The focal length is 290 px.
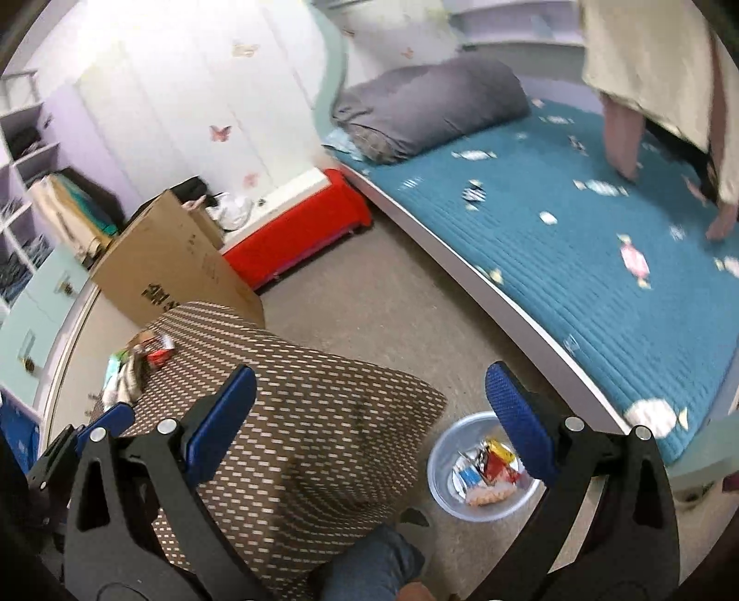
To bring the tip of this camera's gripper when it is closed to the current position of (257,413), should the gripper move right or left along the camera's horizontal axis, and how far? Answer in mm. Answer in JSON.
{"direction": "left", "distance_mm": 104}

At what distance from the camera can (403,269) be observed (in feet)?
4.328

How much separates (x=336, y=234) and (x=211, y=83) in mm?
1168

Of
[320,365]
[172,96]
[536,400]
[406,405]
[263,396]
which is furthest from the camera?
[172,96]

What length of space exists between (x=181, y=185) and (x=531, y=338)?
169.5 centimetres

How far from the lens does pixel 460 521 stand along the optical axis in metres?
0.567

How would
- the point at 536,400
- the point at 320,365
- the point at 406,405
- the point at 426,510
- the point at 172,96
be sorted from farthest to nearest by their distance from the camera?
1. the point at 172,96
2. the point at 426,510
3. the point at 406,405
4. the point at 320,365
5. the point at 536,400

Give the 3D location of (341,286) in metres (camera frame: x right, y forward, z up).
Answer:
(-0.149, 1.402, -0.007)

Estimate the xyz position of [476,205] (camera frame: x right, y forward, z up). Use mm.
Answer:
(303, 757, 226)

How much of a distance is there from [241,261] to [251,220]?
23.1 centimetres

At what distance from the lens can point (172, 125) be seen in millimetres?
1125

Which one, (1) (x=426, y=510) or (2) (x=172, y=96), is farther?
(2) (x=172, y=96)

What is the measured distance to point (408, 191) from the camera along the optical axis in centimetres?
93.8

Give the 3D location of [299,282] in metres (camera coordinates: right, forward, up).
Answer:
(-0.397, 1.547, 0.012)

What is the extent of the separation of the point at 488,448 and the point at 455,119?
121.7cm

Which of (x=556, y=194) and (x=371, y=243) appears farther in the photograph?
(x=371, y=243)

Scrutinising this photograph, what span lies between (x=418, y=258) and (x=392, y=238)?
0.787ft

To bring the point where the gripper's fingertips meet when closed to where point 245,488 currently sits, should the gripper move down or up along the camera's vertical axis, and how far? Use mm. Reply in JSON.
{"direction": "down", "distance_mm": 133}

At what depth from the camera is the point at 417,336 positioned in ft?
3.465

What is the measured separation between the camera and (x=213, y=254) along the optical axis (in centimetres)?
122.5

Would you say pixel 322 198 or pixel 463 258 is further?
pixel 322 198

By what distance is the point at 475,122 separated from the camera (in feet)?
3.463

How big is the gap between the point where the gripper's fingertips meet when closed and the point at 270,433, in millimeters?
148

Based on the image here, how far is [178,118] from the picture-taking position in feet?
3.665

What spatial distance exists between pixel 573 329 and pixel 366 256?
1157mm

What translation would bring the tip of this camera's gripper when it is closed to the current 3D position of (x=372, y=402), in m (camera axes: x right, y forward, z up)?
(0.000, 0.180, -0.099)

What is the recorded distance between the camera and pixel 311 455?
0.714ft
